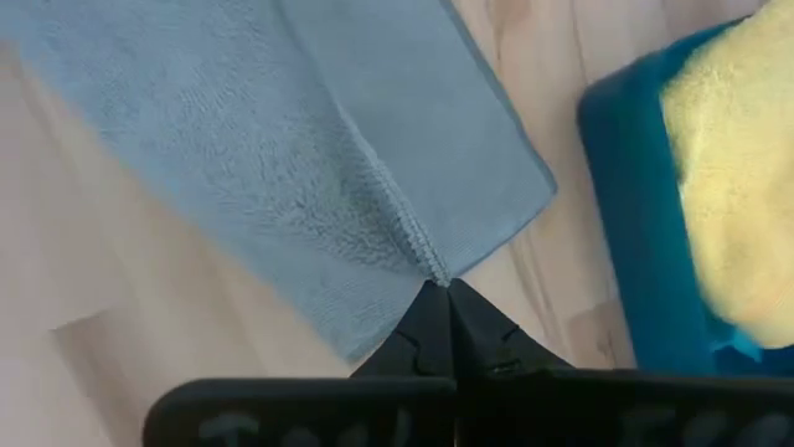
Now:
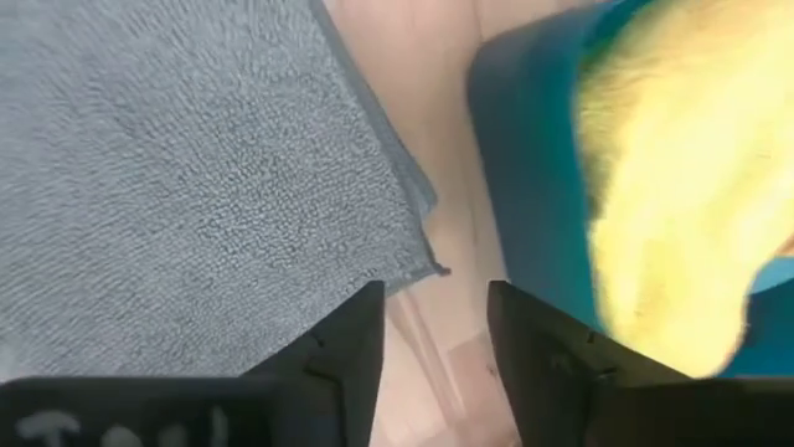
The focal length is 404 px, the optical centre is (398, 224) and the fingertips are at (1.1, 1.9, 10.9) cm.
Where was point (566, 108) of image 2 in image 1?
[656, 112]
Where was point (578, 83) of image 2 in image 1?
[661, 90]
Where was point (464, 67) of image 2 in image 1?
[576, 100]
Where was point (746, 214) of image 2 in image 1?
out of view
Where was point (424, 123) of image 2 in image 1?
[549, 134]
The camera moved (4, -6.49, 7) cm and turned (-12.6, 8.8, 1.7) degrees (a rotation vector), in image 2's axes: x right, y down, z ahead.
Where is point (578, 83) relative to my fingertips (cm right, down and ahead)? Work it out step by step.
Same point in image 1: (661, 90)
Lens distortion: small
Without the rotation = (661, 90) rotated by (12.6, -8.8, -1.7) degrees = (596, -8)
Disparity in y = -8 - 83 = -91 px
Pixels from centre = -8 - 224 = -232 px
Depth = (focal length * move down - pixels from centre * move ahead) / disparity = (404 * (-6.49) - (-232) * 7) / (-91) = (-2621.96 - (-1624)) / (-91) = -997.96 / (-91) = 11.0 cm
Right of the camera = (x - centre x) * depth / focal length = (578 - 398) * 11.0 / 404 = 4.9 cm
Down from the camera = (y - centre y) * depth / focal length = (83 - 224) * 11.0 / 404 = -3.8 cm
Offset = (right, down, depth) - fingertips = (4.9, -3.8, 11.0) - (1.1, 1.9, 10.9) = (3.8, -5.7, 0.1) cm
Is that point where the fingertips would close? no
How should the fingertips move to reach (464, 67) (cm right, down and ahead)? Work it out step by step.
Same point in image 1: (576, 100)
Lens distortion: small
Without the rotation = (576, 100) rotated by (12.6, -8.8, -1.7) degrees = (514, 0)
Disparity in y = 0 - 67 = -67 px
Pixels from centre = 0 - 224 = -224 px
Depth = (focal length * move down - pixels from centre * move ahead) / disparity = (404 * (-6.49) - (-224) * 7) / (-67) = (-2621.96 - (-1568)) / (-67) = -1053.96 / (-67) = 15.7 cm
Right of the camera = (x - centre x) * depth / focal length = (464 - 398) * 15.7 / 404 = 2.6 cm
Down from the camera = (y - centre y) * depth / focal length = (67 - 224) * 15.7 / 404 = -6.1 cm
Offset = (right, down, depth) - fingertips = (2.6, -6.1, 15.7) - (1.1, 1.9, 10.9) = (1.5, -8.0, 4.8) cm
Is that point where the fingertips would close? no
